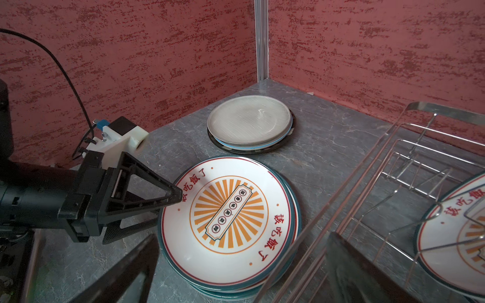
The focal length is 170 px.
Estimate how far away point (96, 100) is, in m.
0.445
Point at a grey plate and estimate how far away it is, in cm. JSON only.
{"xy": [250, 120], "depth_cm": 43.7}
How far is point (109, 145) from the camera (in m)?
0.216
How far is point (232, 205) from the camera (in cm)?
28.0
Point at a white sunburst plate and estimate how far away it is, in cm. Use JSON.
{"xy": [224, 258], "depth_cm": 22.6}
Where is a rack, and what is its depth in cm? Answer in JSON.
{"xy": [411, 167], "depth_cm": 31.5}
